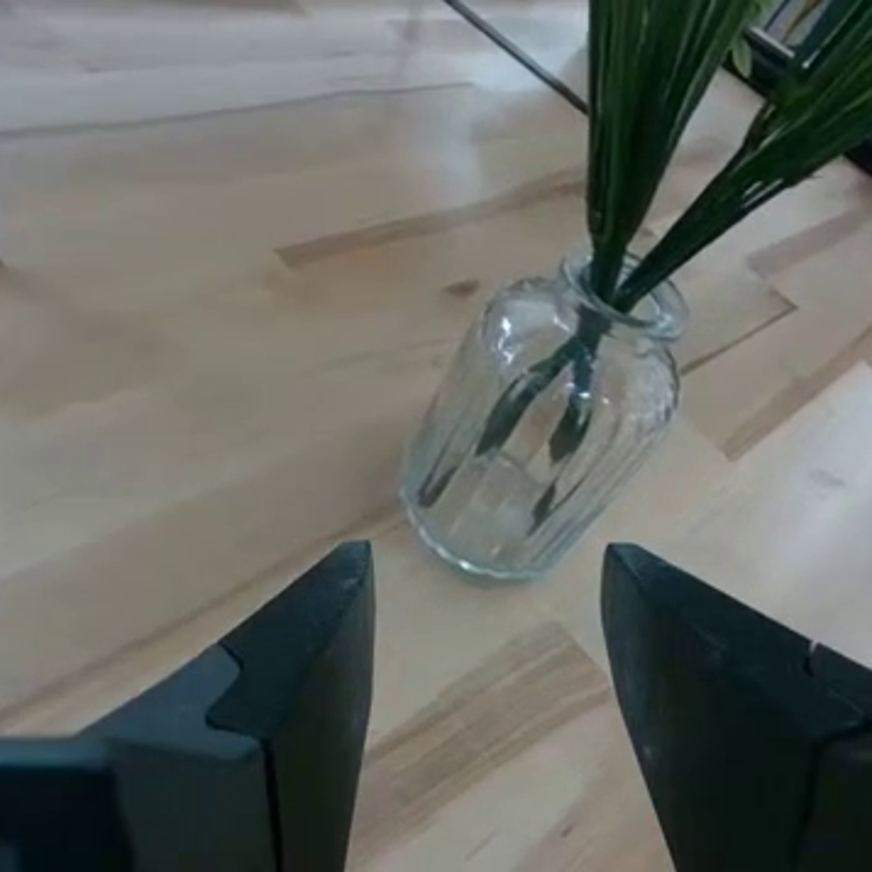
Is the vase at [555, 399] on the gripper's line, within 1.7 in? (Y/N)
Y
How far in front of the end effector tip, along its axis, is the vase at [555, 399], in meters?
0.094
